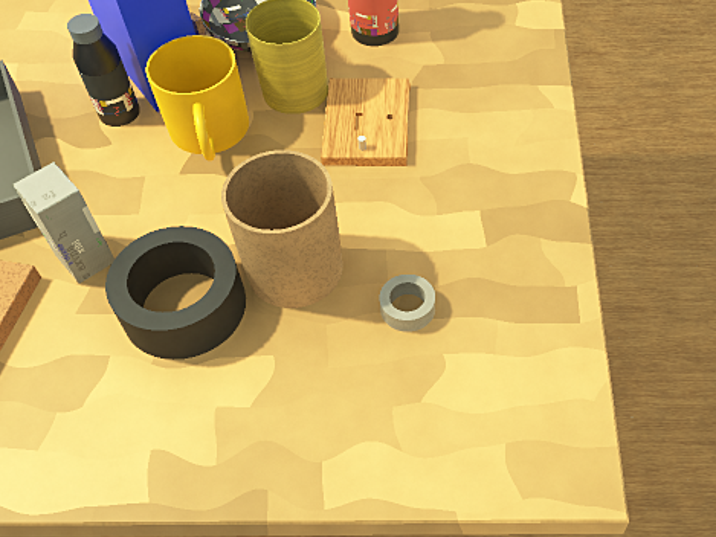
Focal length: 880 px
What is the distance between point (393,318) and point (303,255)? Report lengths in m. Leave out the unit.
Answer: 0.10
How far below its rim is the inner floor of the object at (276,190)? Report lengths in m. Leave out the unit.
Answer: 0.11
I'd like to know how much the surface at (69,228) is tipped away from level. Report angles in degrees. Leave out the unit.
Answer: 90
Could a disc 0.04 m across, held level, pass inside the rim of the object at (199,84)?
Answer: Yes
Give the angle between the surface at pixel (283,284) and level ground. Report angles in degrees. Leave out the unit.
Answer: 89
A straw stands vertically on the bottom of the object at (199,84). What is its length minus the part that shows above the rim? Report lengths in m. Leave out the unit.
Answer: 0.08
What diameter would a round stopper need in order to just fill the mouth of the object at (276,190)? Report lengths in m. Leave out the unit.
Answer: 0.09
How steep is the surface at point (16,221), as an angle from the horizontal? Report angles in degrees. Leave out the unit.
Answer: 90
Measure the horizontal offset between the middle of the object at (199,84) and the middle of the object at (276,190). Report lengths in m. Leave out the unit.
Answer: 0.22
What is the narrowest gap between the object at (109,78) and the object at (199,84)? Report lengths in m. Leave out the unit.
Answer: 0.04
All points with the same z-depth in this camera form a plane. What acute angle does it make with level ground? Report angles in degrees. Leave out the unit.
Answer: 37
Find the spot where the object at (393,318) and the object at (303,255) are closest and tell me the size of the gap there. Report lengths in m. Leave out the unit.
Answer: 0.05
